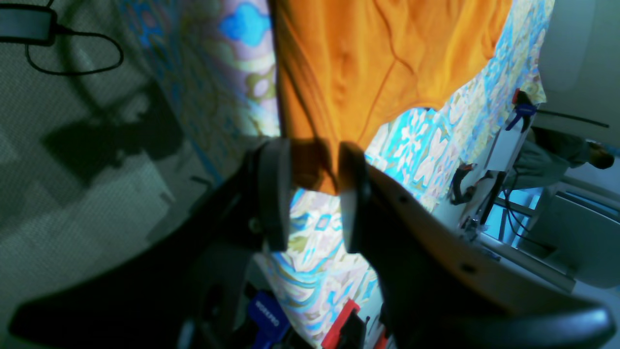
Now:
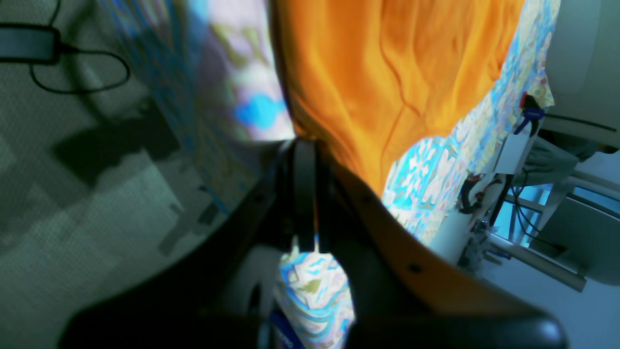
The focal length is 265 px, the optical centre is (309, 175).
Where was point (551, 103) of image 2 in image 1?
[543, 99]
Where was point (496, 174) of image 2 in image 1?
[487, 171]
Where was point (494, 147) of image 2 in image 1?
[486, 140]
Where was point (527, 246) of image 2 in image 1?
[516, 246]
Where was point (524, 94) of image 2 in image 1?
[517, 90]
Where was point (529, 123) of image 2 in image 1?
[520, 119]
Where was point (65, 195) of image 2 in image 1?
[52, 178]
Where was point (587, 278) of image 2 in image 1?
[576, 279]
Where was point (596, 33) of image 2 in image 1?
[587, 31]
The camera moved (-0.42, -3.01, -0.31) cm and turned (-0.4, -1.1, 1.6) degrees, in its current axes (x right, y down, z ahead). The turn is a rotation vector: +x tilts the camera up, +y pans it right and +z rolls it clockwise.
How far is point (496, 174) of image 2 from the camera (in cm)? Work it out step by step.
In image 1: (487, 171)
Lens distortion: small
With the camera's turn undone = (487, 171) rotated by (0.4, 1.1, -1.6) degrees = (494, 164)
Parallax in y = 164 - 174 = -10 px
Pixels from centre = 164 - 175 = -11 px
Depth = (focal length * move down - pixels from centre * move ahead) / parallax = (265 * (-3.01) - (-11) * (-0.31)) / (-10) = (-797.65 - 3.41) / (-10) = -801.06 / (-10) = 80.1 cm
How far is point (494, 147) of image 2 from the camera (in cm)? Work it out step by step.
In image 1: (486, 140)
Lens distortion: small
With the camera's turn undone = (486, 140) rotated by (0.4, 1.1, -1.6) degrees = (493, 133)
Parallax in y = 133 - 147 = -14 px
Pixels from centre = 133 - 175 = -42 px
Depth = (focal length * move down - pixels from centre * move ahead) / parallax = (265 * (-3.01) - (-42) * (-0.31)) / (-14) = (-797.65 - 13.02) / (-14) = -810.67 / (-14) = 57.9 cm
